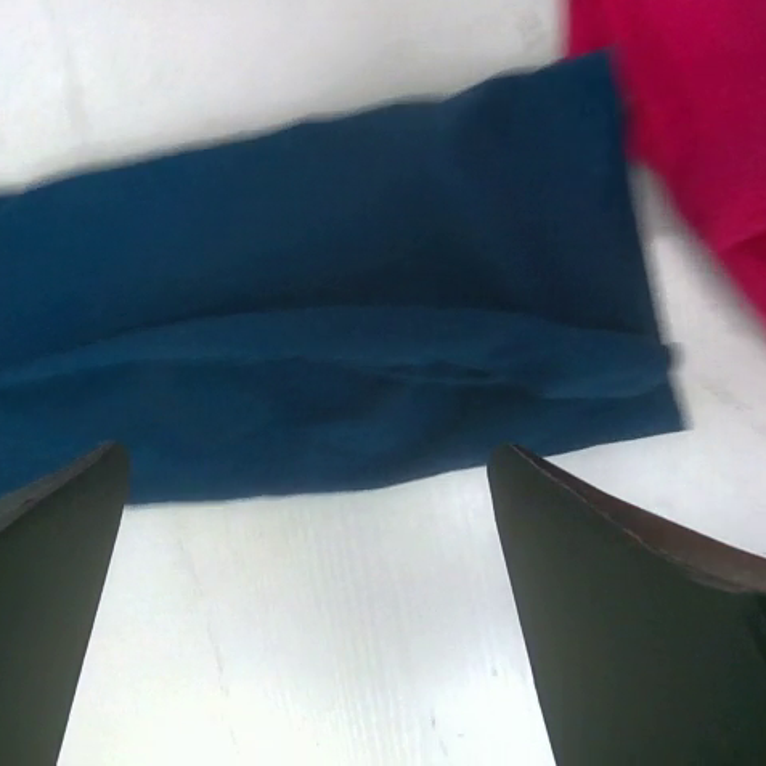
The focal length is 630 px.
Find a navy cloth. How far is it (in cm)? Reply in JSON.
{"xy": [368, 299], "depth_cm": 28.6}
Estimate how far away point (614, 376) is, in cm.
25.3
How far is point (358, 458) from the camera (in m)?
0.302
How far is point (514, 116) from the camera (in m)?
0.251
